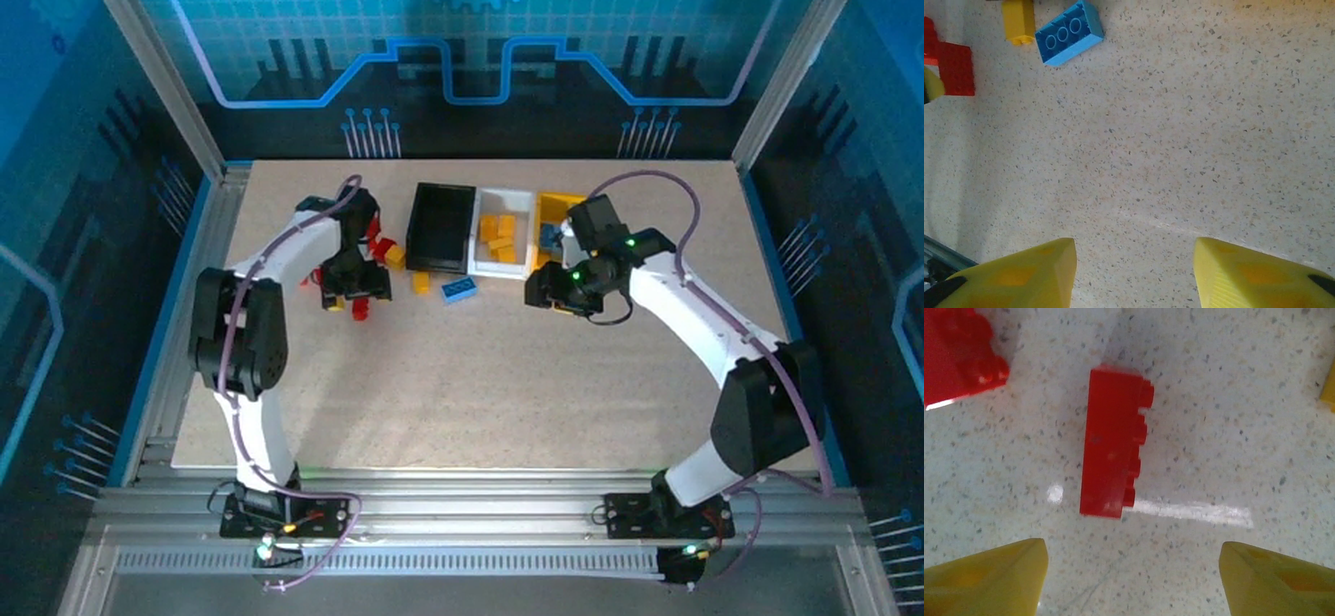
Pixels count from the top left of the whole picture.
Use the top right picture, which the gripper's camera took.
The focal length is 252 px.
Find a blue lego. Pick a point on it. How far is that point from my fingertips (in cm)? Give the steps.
Where the fingertips would meet: pixel (1133, 249), depth ≈ 9.3 cm
Blue lego: pixel (1069, 32), depth ≈ 22.8 cm
Forward = object depth − fingertip depth = 22.8 − 9.3 = 13.5 cm
Right of the fingertips ≈ -5.7 cm
Down from the fingertips ≈ -14.8 cm
Distance = √(forward² + right² + down²) = √(13.5² + (-5.7)² + (-14.8)²) = 20.8 cm
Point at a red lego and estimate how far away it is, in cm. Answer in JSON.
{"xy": [952, 67], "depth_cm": 31.5}
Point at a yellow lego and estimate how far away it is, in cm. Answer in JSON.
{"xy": [1018, 19], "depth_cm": 26.1}
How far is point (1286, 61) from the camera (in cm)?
17.5
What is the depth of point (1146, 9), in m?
0.214
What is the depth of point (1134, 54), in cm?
22.6
